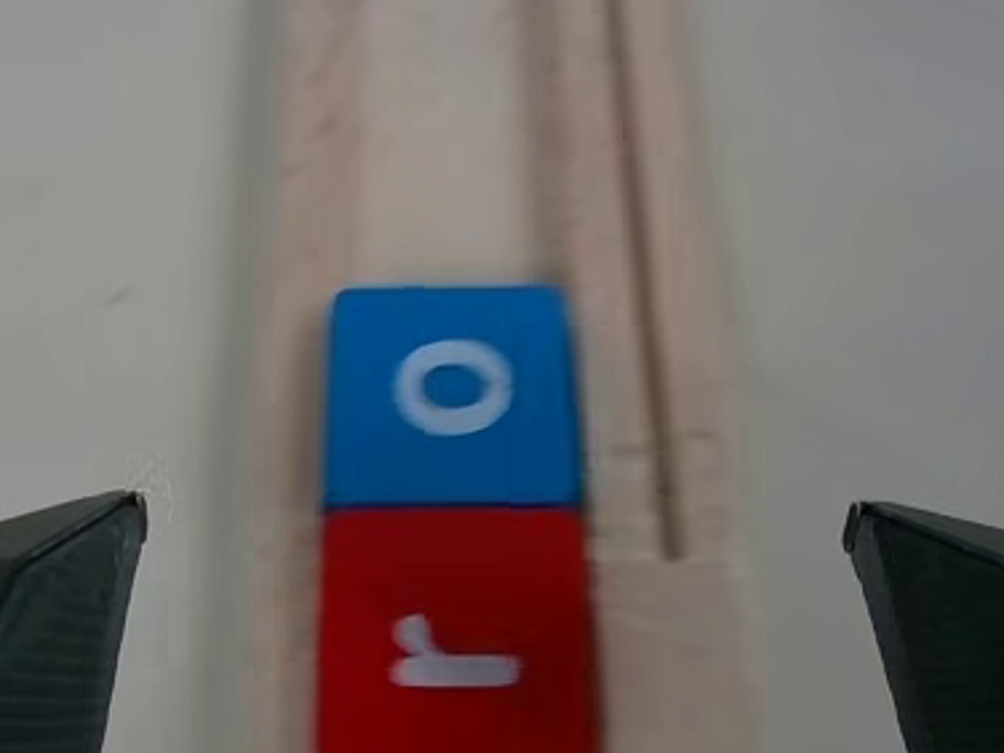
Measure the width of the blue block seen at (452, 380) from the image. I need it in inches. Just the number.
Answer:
1.2
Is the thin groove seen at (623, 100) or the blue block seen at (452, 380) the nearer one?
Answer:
blue block
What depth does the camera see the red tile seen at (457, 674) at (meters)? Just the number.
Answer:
0.123
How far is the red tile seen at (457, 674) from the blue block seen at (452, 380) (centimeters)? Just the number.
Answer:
3.9
